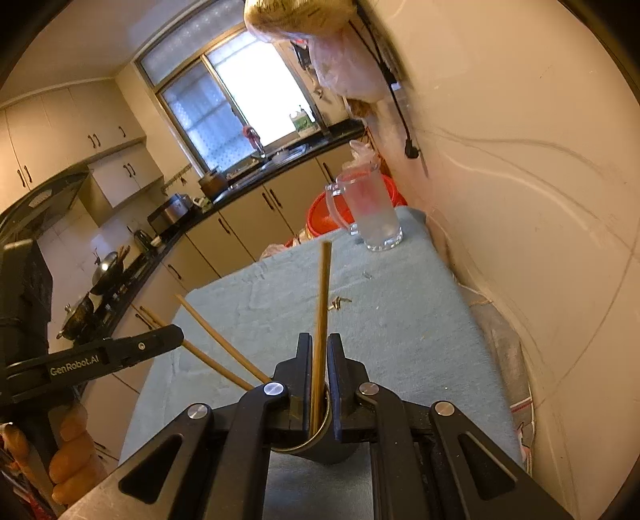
Taking depth into account, what's the distance between the spot at pixel x=367, y=127 and the spot at pixel x=181, y=93?
It's about 1.77 m.
I want to know how far the spot at pixel x=281, y=439 is from the spot at pixel x=160, y=443.
I get 0.04 m.
Estimate depth: the spot at pixel x=161, y=152.
About 1.72 m.
Which is the closer of the two, the spot at pixel x=181, y=93 or the spot at pixel x=281, y=439?
Looks like the spot at pixel x=281, y=439.
Give an estimate of the distance between the spot at pixel x=145, y=161 and the spot at pixel x=113, y=233.
I'd say 0.70 m.
depth check: the spot at pixel x=367, y=127 beyond the spot at pixel x=160, y=443?
yes
How far off is the spot at pixel x=113, y=233 from whoever took this picture?
Somewhere near 1.49 m.
depth from camera for the spot at pixel x=145, y=161
1.63 m or so.
